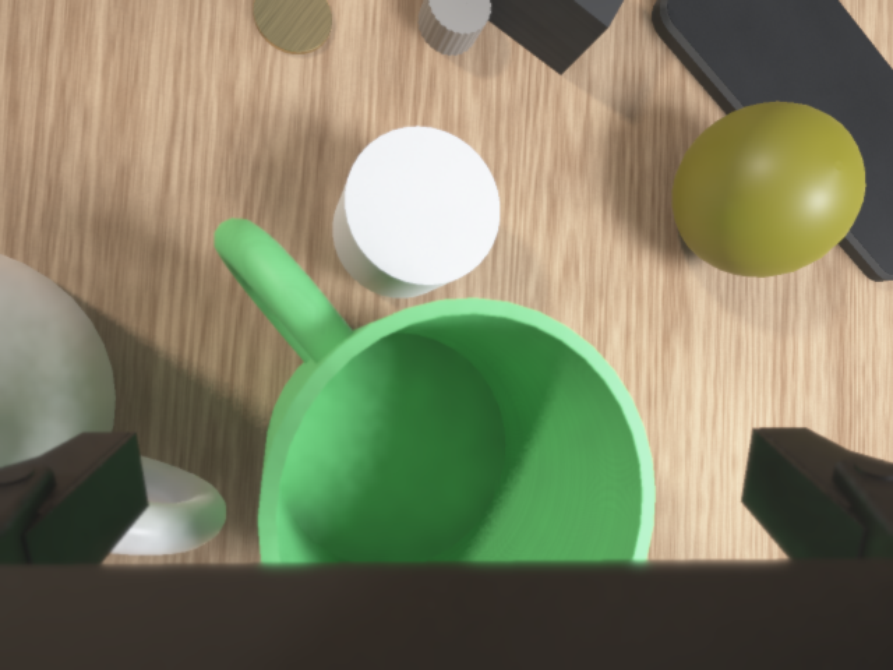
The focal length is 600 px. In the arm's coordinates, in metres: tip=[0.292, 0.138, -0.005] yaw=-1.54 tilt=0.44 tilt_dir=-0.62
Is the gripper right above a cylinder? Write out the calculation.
Cylinder: at (415, 212)
Going straight down, the gripper lands at: (362, 416)
Offset right in the picture ≈ 0.009 m
Offset up in the picture ≈ 0.056 m
Picture right, in the arm's axes = (cos(yaw), sin(yaw)) = (cos(-1.54), sin(-1.54)) = (0.031, -1.000)
Picture up, in the arm's axes = (-sin(yaw), cos(yaw)) = (1.000, 0.031)
Move = offset right * picture right + offset up * picture up = 0.009 * (0.031, -1.000) + 0.056 * (1.000, 0.031) = (0.056, -0.007) m
Target = tip + move = (0.292, 0.138) + (0.056, -0.007) = (0.348, 0.131) m
Length of the move = sqrt(0.056^2 + (-0.007)^2) = 0.056 m
Lined up (within 0.02 m)? 0.056 >= 0.02, so no
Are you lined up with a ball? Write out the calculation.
Ball: at (768, 189)
Going straight down, the gripper lands at: (362, 416)
Offset right in the picture ≈ 0.112 m
Offset up in the picture ≈ 0.067 m
Picture right, in the arm's axes = (cos(yaw), sin(yaw)) = (cos(-1.54), sin(-1.54)) = (0.031, -1.000)
Picture up, in the arm's axes = (-sin(yaw), cos(yaw)) = (1.000, 0.031)
Move = offset right * picture right + offset up * picture up = 0.112 * (0.031, -1.000) + 0.067 * (1.000, 0.031) = (0.070, -0.110) m
Target = tip + move = (0.292, 0.138) + (0.070, -0.110) = (0.362, 0.028) m
Length of the move = sqrt(0.070^2 + (-0.110)^2) = 0.130 m
Lined up (within 0.02 m)? 0.130 >= 0.02, so no
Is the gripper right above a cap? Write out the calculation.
Cap: at (452, 24)
Going straight down, the gripper lands at: (362, 416)
Offset right in the picture ≈ 0.027 m
Offset up in the picture ≈ 0.122 m
Picture right, in the arm's axes = (cos(yaw), sin(yaw)) = (cos(-1.54), sin(-1.54)) = (0.031, -1.000)
Picture up, in the arm's axes = (-sin(yaw), cos(yaw)) = (1.000, 0.031)
Move = offset right * picture right + offset up * picture up = 0.027 * (0.031, -1.000) + 0.122 * (1.000, 0.031) = (0.123, -0.023) m
Target = tip + move = (0.292, 0.138) + (0.123, -0.023) = (0.415, 0.115) m
Length of the move = sqrt(0.123^2 + (-0.023)^2) = 0.125 m
Lined up (within 0.02 m)? 0.125 >= 0.02, so no
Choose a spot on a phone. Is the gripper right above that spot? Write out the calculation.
Phone: at (804, 71)
Going straight down, the gripper lands at: (362, 416)
Offset right in the picture ≈ 0.171 m
Offset up in the picture ≈ 0.129 m
Picture right, in the arm's axes = (cos(yaw), sin(yaw)) = (cos(-1.54), sin(-1.54)) = (0.031, -1.000)
Picture up, in the arm's axes = (-sin(yaw), cos(yaw)) = (1.000, 0.031)
Move = offset right * picture right + offset up * picture up = 0.171 * (0.031, -1.000) + 0.129 * (1.000, 0.031) = (0.134, -0.167) m
Target = tip + move = (0.292, 0.138) + (0.134, -0.167) = (0.426, -0.029) m
Length of the move = sqrt(0.134^2 + (-0.167)^2) = 0.214 m
Lined up (within 0.02 m)? 0.214 >= 0.02, so no
